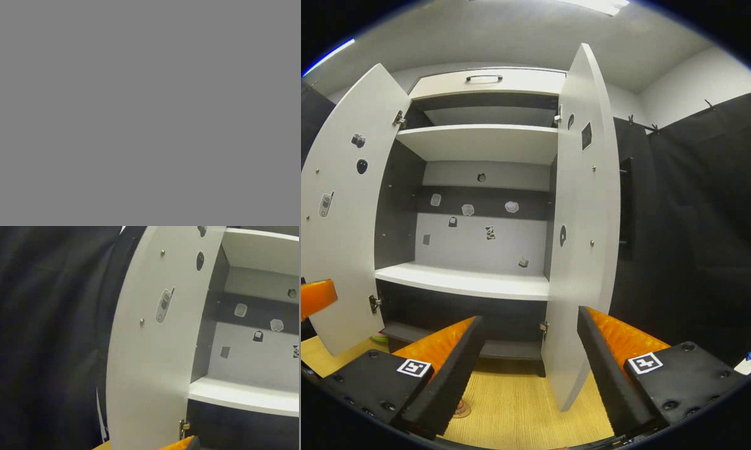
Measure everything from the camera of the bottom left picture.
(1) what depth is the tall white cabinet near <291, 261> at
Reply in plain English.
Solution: The tall white cabinet near <291, 261> sits 47.2 centimetres from the camera.
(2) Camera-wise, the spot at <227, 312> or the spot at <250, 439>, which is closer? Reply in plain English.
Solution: Between the spot at <250, 439> and the spot at <227, 312>, the nearer to the camera turns out to be the spot at <250, 439>.
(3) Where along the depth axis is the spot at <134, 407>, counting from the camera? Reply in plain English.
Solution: The spot at <134, 407> sits 26.1 centimetres from the camera.
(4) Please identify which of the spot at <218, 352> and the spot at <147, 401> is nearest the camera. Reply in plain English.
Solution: In this photo, of the spot at <218, 352> and the spot at <147, 401>, the one closer to the camera is the spot at <147, 401>.
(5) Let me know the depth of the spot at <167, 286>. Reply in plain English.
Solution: The depth of the spot at <167, 286> is 28.5 centimetres.
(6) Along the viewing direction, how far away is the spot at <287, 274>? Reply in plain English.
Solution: The camera depth at the spot at <287, 274> is 57.5 centimetres.
